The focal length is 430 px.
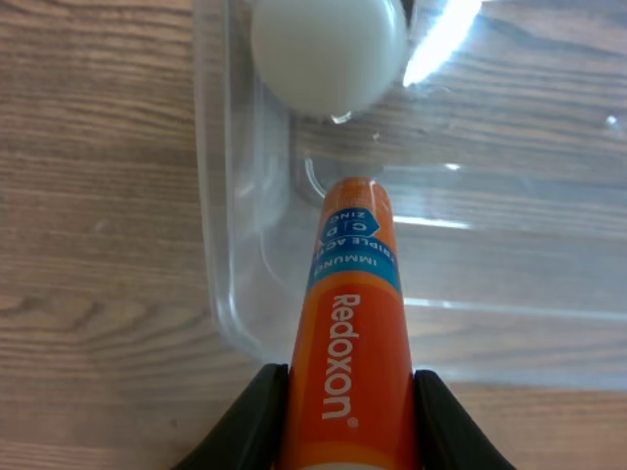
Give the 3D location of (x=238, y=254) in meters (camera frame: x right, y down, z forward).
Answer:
(-0.039, 0.010, 0.231)

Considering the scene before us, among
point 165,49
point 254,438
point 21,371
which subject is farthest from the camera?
point 21,371

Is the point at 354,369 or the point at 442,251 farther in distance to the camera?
the point at 442,251

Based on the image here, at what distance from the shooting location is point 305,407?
7.6 cm

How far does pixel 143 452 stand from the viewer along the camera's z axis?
0.992ft

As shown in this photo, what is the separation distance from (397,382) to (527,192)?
6.36 inches

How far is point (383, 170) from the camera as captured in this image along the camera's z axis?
206mm

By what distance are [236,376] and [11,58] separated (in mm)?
198

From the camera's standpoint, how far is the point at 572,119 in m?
0.189

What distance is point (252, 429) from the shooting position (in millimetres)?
67

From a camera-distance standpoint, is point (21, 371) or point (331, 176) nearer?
point (331, 176)

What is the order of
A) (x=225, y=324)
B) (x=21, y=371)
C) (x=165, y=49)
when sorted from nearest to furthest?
(x=165, y=49) < (x=225, y=324) < (x=21, y=371)

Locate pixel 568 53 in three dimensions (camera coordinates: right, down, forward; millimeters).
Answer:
(111, -79, 178)

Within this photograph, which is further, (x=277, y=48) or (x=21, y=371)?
(x=21, y=371)

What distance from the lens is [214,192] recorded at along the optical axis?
0.713ft

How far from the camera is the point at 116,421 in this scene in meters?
0.291

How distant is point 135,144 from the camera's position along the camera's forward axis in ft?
0.690

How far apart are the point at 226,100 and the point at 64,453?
0.892ft

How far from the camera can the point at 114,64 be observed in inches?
7.71

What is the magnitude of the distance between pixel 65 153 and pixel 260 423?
0.196 meters

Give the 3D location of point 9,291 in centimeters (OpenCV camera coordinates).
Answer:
(-16.9, 3.1, 25.2)

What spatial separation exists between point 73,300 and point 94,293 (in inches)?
0.55

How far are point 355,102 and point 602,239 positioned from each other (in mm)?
195
